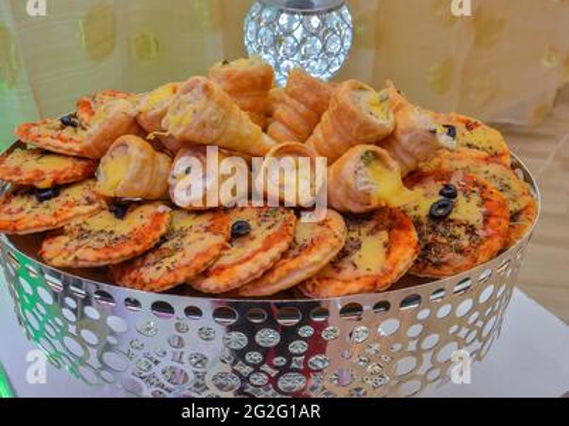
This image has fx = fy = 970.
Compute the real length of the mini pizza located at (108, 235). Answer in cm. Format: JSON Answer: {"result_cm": 8.9}
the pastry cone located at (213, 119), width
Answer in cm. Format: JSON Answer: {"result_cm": 3.7}
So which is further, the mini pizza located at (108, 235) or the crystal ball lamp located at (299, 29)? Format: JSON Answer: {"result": "crystal ball lamp"}
